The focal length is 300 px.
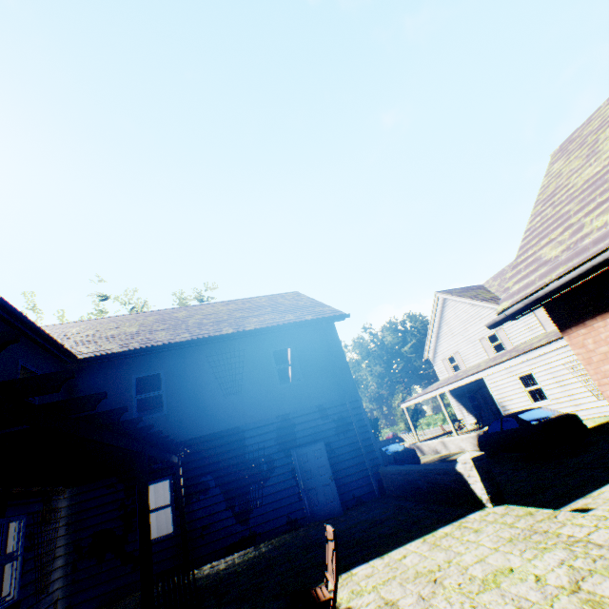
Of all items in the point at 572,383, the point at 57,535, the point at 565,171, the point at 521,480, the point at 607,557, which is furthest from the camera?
the point at 572,383

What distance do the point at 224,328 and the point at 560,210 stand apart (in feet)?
36.5

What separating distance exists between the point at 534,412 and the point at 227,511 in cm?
1197

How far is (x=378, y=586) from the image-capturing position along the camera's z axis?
182 inches

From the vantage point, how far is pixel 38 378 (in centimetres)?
245

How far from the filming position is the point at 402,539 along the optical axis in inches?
244

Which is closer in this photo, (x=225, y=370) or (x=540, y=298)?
(x=540, y=298)

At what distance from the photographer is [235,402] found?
36.6ft

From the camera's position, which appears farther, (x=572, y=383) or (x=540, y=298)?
(x=572, y=383)

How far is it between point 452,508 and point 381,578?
3169mm

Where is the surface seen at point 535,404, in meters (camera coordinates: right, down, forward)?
(11.79, 5.13, 15.55)

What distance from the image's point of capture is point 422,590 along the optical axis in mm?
4160

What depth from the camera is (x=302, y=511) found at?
9969 mm

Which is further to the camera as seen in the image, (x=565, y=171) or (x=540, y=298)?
(x=565, y=171)

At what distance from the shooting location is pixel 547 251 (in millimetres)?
5250

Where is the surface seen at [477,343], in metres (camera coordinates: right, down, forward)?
(13.86, 3.17, 24.44)

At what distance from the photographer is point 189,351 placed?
11.7 meters

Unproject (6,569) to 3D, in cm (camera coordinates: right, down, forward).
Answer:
(-656, 582, 669)

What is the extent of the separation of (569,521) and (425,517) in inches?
121

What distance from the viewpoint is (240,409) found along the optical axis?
1106 centimetres

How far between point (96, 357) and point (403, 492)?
11.1 metres

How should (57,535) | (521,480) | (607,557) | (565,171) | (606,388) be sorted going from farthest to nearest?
(521,480)
(57,535)
(565,171)
(606,388)
(607,557)

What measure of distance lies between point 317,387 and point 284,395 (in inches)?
53.9
